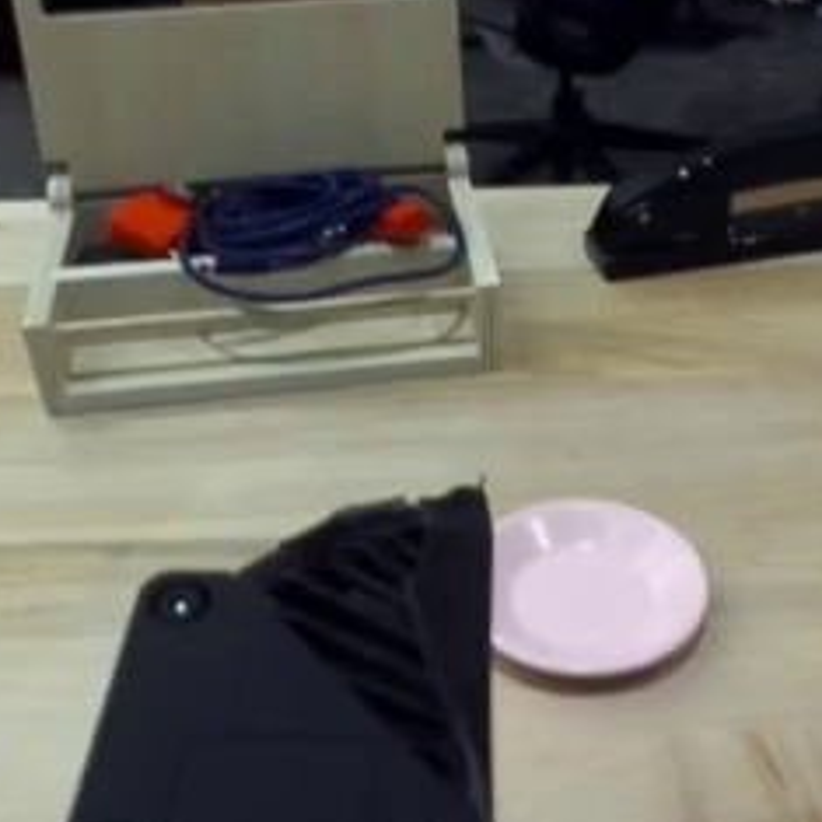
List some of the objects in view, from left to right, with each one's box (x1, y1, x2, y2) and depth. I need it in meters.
dark blue cable: [175, 171, 465, 304]; 0.521 m
pink plate: [490, 500, 710, 679]; 0.412 m

